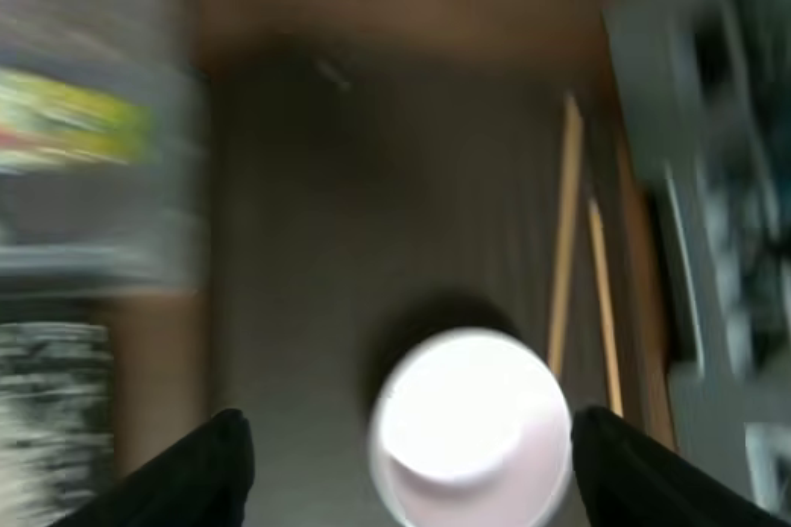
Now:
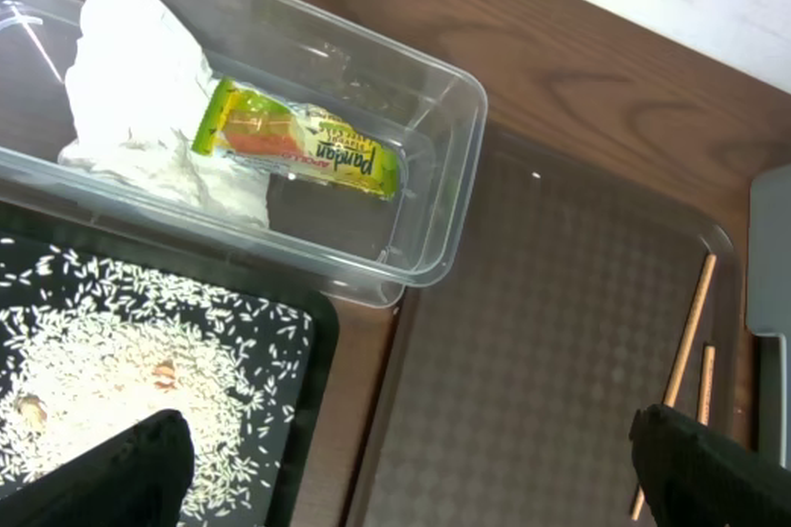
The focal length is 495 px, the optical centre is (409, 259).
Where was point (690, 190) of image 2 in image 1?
[536, 45]
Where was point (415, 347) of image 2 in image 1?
[239, 319]
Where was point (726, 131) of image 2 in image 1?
out of view
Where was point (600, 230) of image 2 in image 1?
[436, 120]
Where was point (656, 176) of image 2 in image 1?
[492, 40]
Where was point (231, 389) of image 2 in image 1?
[18, 437]
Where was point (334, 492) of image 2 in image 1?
hidden
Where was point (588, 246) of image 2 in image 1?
[425, 143]
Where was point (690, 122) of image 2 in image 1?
out of view
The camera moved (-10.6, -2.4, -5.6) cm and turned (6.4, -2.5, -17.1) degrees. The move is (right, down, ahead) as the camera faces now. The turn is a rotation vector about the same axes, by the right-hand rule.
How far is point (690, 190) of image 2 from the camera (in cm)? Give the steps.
In image 1: (536, 45)
Lens distortion: small
Corrected for the turn = (536, 45) rotated by (-6.4, 2.5, 17.1) degrees = (602, 153)
Parallax in x = 602 − 690 = -88 px
Pixels from centre = 602 − 409 = 193 px
Depth = (focal length × move right − pixels from centre × move ahead) / parallax = (495 × (-10.6) − 193 × (-5.6)) / (-88) = (-5247 − (-1080.8)) / (-88) = -4166.2 / (-88) = 47.3 cm
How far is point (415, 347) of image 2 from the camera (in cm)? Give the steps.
In image 1: (239, 319)
Lens distortion: small
Corrected for the turn = (239, 319) rotated by (-6.4, 2.5, 17.1) degrees = (242, 324)
Parallax in x = 242 − 415 = -173 px
Pixels from centre = 242 − 409 = -167 px
Depth = (focal length × move right − pixels from centre × move ahead) / parallax = (495 × (-10.6) − (-167) × (-5.6)) / (-173) = (-5247 − 935.2) / (-173) = -6182.2 / (-173) = 35.7 cm
